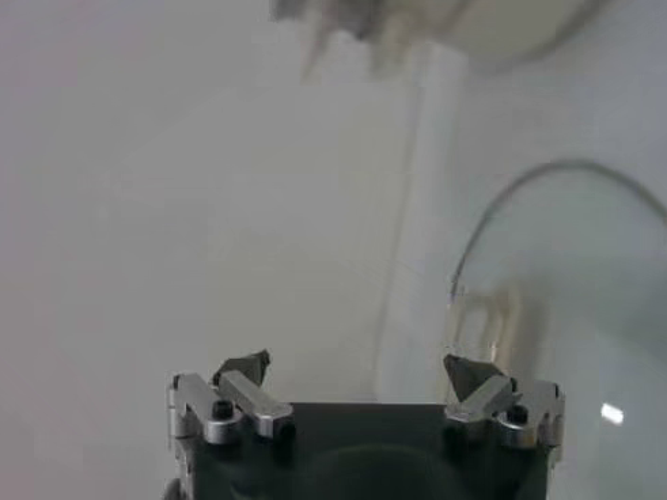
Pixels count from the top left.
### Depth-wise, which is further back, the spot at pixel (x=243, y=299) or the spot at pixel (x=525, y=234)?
The spot at pixel (x=243, y=299).

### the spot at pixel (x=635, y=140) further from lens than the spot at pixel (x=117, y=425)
Nope.

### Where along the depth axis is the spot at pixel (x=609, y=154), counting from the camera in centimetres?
27.9 cm.

